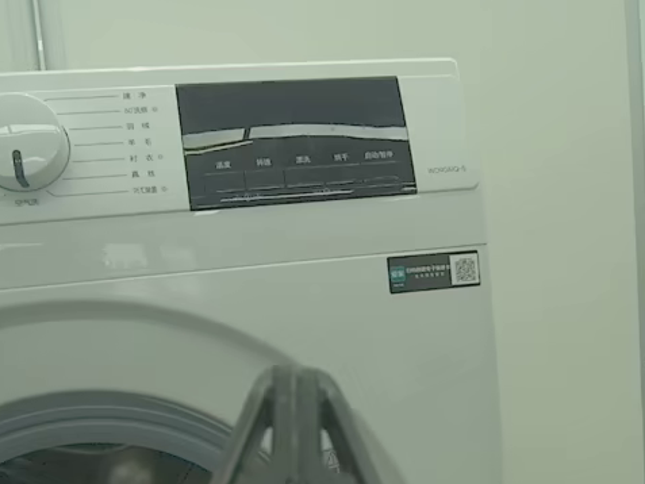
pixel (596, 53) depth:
110.2 cm
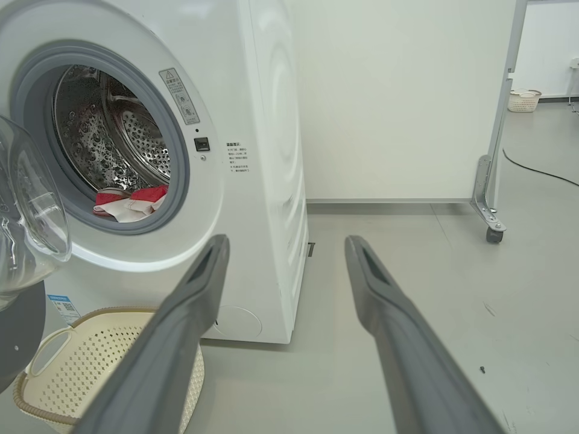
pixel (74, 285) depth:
62.5 cm
